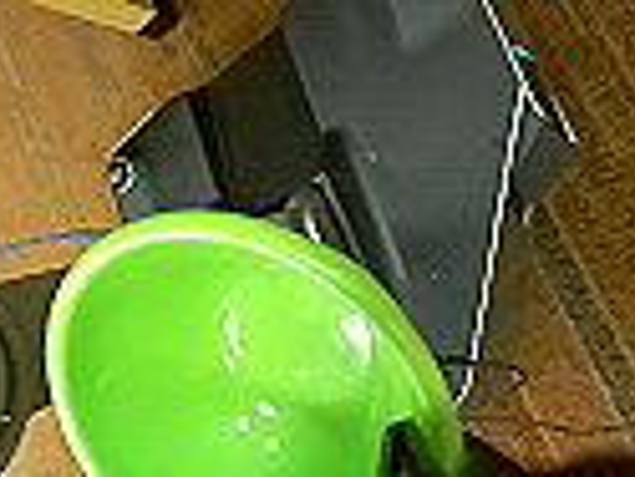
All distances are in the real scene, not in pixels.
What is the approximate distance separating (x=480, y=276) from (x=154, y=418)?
1.183ft

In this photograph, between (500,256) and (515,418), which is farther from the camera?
(515,418)

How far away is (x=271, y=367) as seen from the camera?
16.7 cm

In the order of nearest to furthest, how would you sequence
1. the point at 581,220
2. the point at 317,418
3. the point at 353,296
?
the point at 353,296 → the point at 317,418 → the point at 581,220

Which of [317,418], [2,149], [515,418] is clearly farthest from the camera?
[2,149]

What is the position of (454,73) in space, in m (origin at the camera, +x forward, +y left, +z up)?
(0.465, -0.142, 0.172)

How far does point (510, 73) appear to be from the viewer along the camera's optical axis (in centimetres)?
43.0

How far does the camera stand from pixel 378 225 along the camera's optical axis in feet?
1.675

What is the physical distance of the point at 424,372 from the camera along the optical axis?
120 mm

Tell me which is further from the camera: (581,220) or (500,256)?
(581,220)

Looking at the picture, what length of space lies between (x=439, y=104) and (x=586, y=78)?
32.6cm

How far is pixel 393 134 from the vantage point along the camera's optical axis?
0.507m

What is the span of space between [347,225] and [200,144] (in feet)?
0.968

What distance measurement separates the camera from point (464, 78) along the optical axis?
0.458m

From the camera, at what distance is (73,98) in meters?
1.285

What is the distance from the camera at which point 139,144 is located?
0.764 m

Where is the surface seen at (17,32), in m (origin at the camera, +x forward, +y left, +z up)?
(1.383, 0.853, 0.591)

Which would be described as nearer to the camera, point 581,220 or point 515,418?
point 581,220

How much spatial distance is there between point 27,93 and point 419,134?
1356 millimetres

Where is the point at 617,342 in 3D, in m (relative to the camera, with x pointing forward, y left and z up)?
(0.681, -0.469, -0.163)

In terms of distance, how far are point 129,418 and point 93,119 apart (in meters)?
1.268

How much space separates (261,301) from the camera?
0.163 meters

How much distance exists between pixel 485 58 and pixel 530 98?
0.063 metres
